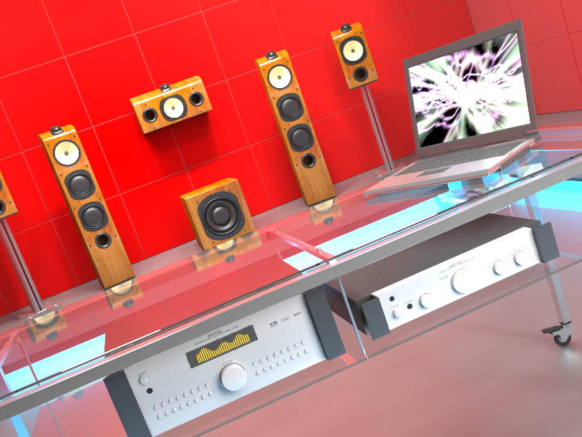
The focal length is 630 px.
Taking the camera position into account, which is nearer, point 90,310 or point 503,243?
point 503,243

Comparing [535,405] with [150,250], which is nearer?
[535,405]

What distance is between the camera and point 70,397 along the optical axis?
5.10 ft

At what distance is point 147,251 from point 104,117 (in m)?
0.99

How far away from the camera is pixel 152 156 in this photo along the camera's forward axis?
4.48 meters

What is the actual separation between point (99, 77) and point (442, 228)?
365 cm

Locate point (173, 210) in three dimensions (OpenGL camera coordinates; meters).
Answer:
(-0.85, 0.05, -4.56)

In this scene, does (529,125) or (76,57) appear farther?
(76,57)

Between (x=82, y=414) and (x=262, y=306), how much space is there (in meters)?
0.58

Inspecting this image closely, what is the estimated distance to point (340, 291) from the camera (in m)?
1.34

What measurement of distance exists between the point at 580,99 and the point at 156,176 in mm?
2916

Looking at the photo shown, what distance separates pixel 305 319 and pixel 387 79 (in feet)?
13.0

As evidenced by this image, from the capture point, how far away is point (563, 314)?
194cm

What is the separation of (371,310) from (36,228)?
143 inches

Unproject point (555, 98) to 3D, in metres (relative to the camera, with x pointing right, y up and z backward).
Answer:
(1.83, 0.83, -4.48)

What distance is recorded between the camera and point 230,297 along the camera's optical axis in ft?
3.72

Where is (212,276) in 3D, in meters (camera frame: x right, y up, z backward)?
(-0.17, -0.12, -1.34)

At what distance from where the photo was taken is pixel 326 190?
429 centimetres

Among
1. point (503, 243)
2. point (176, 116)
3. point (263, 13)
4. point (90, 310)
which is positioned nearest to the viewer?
point (503, 243)

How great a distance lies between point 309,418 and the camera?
2.06 metres

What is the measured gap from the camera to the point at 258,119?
466 cm

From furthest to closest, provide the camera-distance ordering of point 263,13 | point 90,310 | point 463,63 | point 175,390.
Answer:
point 263,13
point 463,63
point 90,310
point 175,390

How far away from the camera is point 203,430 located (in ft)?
3.75
